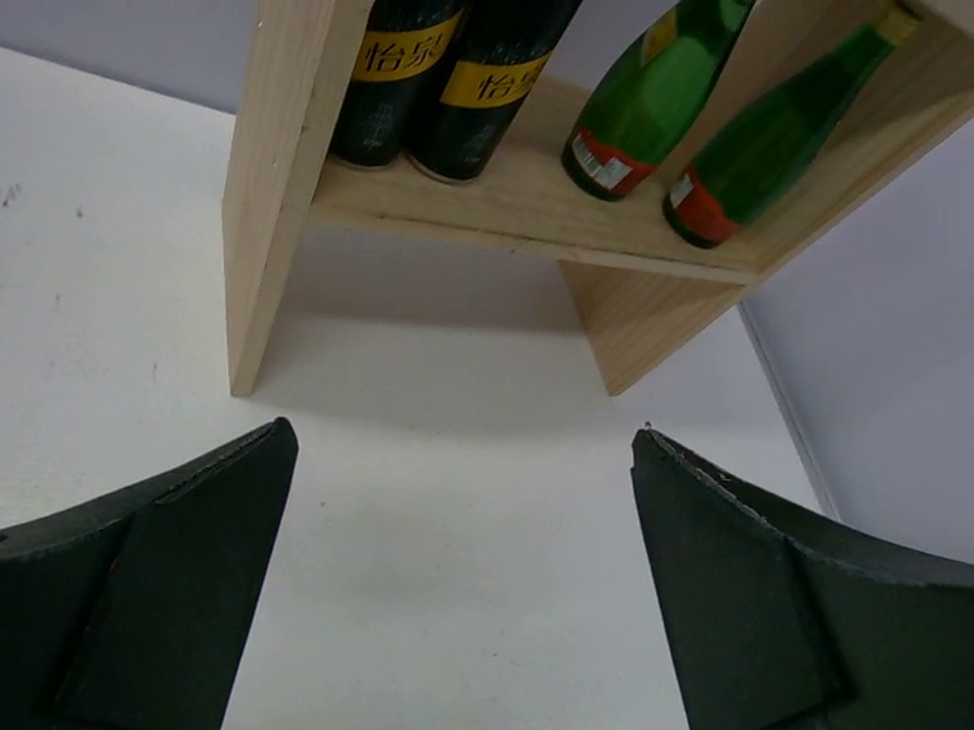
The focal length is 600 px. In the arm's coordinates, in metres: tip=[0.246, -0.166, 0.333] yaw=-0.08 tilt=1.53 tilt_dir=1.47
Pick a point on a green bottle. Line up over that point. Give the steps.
Green bottle: pixel (758, 155)
Going straight down, the gripper lands at: (242, 657)
Gap right in the image ≈ 0.217 m
Gap up in the image ≈ 0.285 m
Image right, in the arm's axes = (cos(yaw), sin(yaw)) = (cos(-0.08), sin(-0.08)) = (0.997, -0.080)
Image up, in the arm's axes = (-sin(yaw), cos(yaw)) = (0.080, 0.997)
Move = gap right × image right + gap up × image up = 0.217 × (0.997, -0.080) + 0.285 × (0.080, 0.997) = (0.239, 0.267) m
Goal = tip + move = (0.246, -0.166) + (0.239, 0.267) = (0.485, 0.101) m
Distance to move = √(0.239² + 0.267²) = 0.358 m
Already lined up (within 0.02 m)? 0.358 ≥ 0.02, so no
